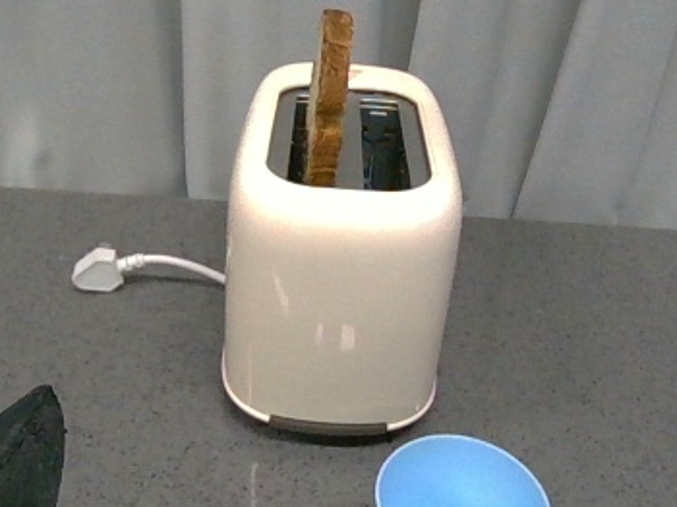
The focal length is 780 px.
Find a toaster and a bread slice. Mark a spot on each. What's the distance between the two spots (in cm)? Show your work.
Toaster: pixel (345, 271), depth ≈ 41.0 cm
Bread slice: pixel (333, 91), depth ≈ 39.3 cm
Offset in the image plane ≈ 9.2 cm
Depth offset = 41.0 - 39.3 = 1.7 cm
Straight-line distance = √(offset in the image plane² + depth offset²) = √(9.2² + 1.7²) = 9.4 cm
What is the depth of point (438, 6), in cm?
62.2
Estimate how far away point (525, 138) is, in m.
0.697
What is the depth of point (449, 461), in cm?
38.4
